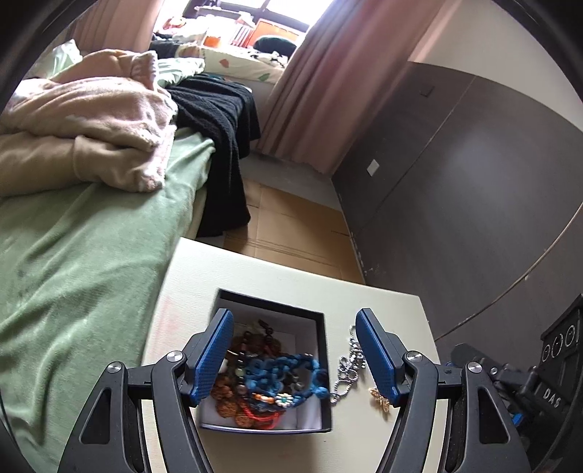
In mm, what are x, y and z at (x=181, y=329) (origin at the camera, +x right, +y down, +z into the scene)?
(-107, 74, 187)

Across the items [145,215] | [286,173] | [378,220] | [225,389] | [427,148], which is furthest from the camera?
[286,173]

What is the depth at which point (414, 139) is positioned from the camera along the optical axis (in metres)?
0.901

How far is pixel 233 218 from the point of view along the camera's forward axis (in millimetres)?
815

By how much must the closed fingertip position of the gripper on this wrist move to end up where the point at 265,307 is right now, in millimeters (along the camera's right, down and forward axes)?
(-24, 13, 59)

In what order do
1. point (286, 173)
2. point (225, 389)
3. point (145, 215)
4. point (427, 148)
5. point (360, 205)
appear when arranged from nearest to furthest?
point (225, 389)
point (145, 215)
point (427, 148)
point (360, 205)
point (286, 173)

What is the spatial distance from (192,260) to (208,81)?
93.0cm

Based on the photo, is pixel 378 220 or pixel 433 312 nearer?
pixel 433 312

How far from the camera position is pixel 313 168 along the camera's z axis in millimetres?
1601

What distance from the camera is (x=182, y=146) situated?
0.390 m

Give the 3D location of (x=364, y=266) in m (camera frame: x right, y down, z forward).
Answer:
(0.357, 0.073, 1.092)

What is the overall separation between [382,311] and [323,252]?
0.750 meters

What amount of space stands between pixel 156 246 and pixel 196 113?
1.314ft

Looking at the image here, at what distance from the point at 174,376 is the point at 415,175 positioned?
1088 millimetres

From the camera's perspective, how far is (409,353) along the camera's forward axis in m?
0.074

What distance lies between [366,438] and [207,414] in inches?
6.99

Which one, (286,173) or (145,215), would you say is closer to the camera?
(145,215)

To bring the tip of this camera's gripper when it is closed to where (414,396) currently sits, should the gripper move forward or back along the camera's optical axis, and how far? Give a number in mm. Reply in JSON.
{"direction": "back", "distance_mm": 78}

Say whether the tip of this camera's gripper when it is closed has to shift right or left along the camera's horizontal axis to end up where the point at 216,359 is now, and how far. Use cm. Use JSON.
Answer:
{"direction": "left", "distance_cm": 3.3}

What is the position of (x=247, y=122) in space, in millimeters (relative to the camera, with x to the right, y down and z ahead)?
(-206, -589, 881)

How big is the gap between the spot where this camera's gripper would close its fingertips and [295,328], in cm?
9.9

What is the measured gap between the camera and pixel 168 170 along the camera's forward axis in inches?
12.78

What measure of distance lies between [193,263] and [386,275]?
870mm

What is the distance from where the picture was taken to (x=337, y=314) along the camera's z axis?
0.939 ft

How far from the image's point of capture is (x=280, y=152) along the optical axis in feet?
4.637

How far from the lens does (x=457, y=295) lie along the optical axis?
583 mm

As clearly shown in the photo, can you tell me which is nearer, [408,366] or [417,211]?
[408,366]
